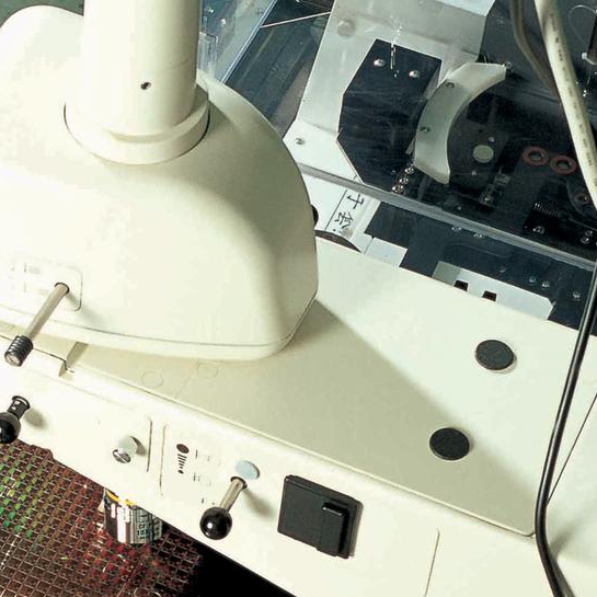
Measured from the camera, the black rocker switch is 97.5 centimeters away.
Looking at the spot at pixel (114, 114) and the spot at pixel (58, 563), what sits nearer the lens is the spot at pixel (114, 114).
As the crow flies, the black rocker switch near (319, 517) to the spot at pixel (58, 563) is 20.9 centimeters.
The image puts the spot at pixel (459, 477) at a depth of 95.9 centimeters.
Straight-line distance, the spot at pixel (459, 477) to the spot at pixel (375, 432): 4.7 centimeters.
